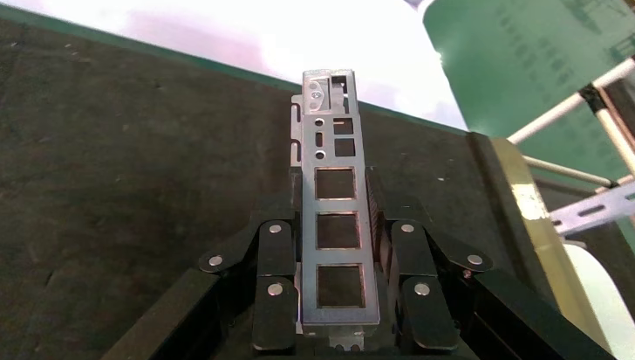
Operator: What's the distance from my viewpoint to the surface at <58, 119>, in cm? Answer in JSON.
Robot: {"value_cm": 15.7}
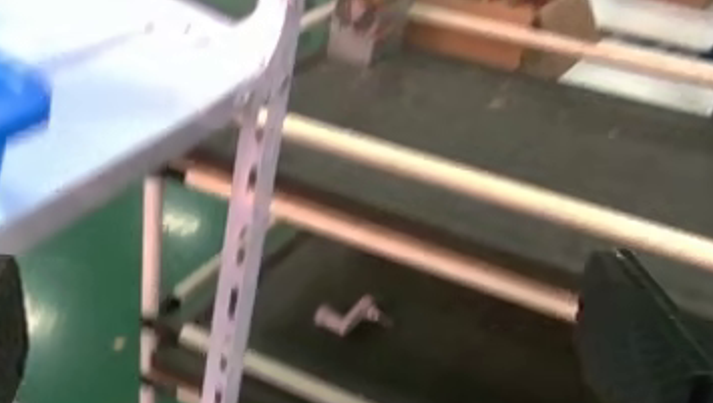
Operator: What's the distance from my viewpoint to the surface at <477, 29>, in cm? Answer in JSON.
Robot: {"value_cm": 177.4}
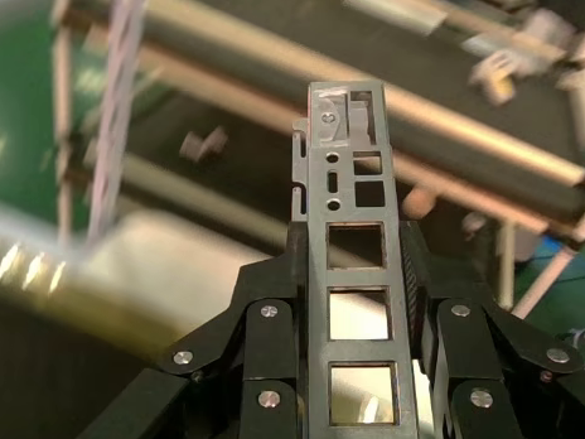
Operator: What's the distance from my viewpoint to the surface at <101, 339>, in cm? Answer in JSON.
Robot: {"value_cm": 46.5}
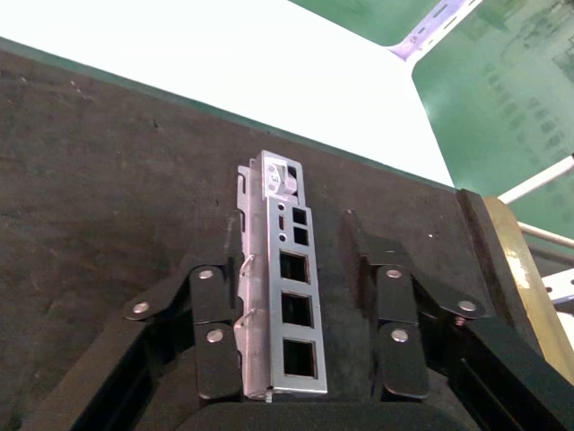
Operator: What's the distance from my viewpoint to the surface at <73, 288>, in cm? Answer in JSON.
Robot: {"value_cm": 14.1}
